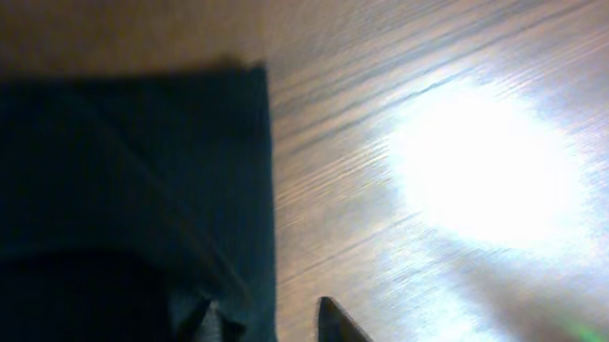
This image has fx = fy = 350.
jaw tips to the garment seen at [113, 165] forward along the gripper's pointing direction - 8.1cm
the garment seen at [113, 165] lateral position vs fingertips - 7.3cm left
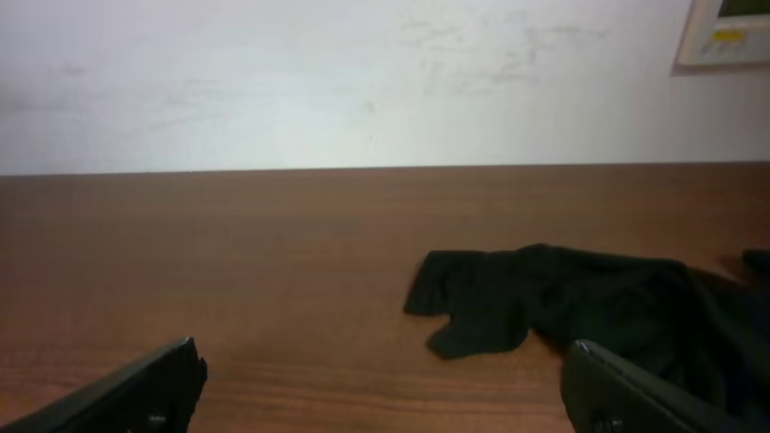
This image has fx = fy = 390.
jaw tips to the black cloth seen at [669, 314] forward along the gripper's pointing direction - 15.8cm
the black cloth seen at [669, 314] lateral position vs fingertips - 21.1cm right
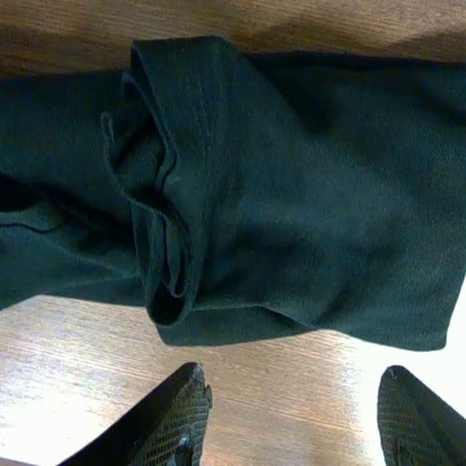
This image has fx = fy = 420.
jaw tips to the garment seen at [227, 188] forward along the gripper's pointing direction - 12.5cm
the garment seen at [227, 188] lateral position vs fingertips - 3.2cm left
